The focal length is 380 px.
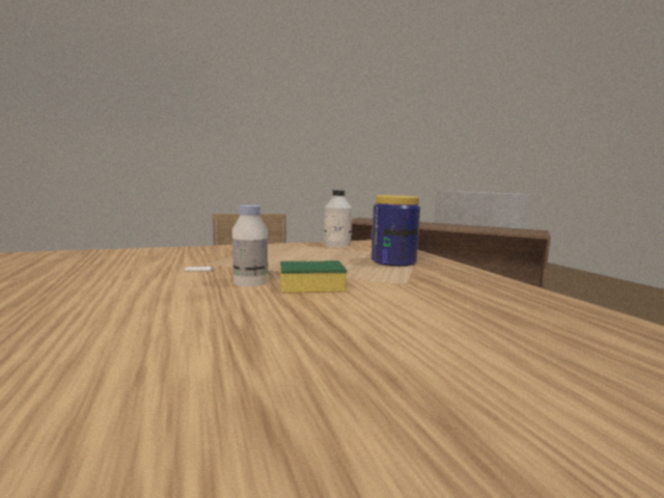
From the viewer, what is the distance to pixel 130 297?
0.48m

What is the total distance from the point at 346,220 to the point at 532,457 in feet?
2.33

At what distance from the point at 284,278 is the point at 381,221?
256 millimetres

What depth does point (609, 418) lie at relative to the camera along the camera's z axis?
0.831 ft

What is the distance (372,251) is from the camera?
2.376ft

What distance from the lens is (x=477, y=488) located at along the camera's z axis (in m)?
0.19

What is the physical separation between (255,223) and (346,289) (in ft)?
0.53

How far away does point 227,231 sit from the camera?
2.14 meters

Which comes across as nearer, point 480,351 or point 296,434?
point 296,434

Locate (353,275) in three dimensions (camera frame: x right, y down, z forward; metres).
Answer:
(0.036, 0.044, 0.629)

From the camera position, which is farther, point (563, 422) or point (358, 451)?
point (563, 422)

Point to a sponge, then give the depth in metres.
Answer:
[312, 276], 0.520 metres

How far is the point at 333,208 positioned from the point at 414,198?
24.7cm

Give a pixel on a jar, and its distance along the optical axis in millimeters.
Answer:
[395, 230], 685 millimeters

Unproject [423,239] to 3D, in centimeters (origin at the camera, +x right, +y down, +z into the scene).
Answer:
(46.0, -4.9, 188.3)

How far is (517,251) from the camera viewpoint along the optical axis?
66.75 inches

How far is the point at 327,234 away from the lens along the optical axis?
906 millimetres

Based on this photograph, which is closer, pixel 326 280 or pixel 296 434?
pixel 296 434

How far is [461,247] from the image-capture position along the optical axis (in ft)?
5.92

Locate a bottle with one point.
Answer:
(250, 248)
